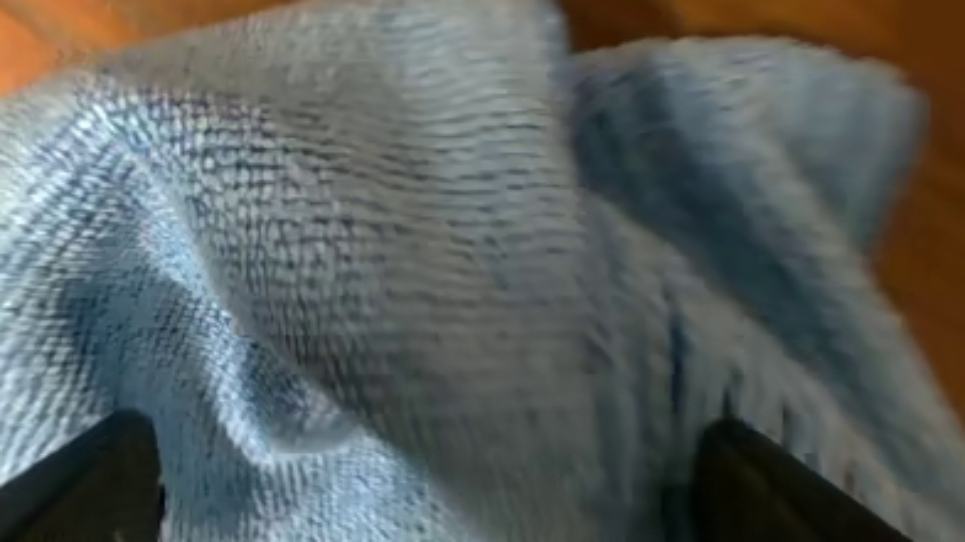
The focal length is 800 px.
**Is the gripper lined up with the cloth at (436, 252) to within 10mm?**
No

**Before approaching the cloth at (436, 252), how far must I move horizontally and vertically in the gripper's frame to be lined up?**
2mm to the right and 23mm up

